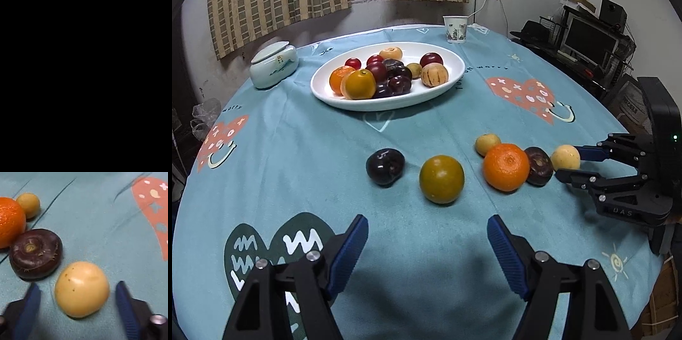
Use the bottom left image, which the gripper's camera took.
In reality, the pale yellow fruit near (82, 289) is 3.7 cm wide.
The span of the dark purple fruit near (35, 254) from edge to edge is 4.1 cm.
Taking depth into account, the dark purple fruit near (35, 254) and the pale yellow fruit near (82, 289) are 4.6 cm apart.
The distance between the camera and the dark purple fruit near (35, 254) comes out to 12.8 cm.
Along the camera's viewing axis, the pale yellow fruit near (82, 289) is 10.2 cm out.
